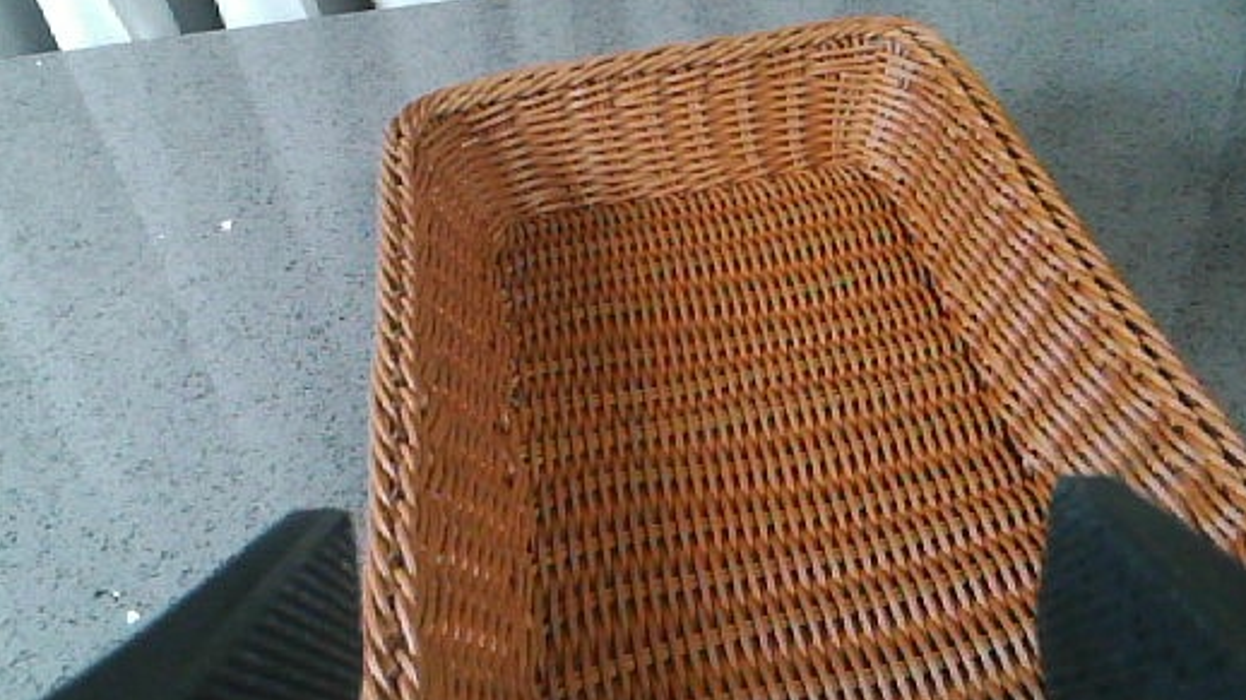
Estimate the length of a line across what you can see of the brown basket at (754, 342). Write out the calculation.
Actual size ≈ 24.0 cm
Edges: (374, 517), (1159, 337)
Size in pixels = √((1159 - 374)² + (517 - 337)²) = 805 px
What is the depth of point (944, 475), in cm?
40.0
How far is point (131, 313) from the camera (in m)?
0.505
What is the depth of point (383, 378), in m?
0.371
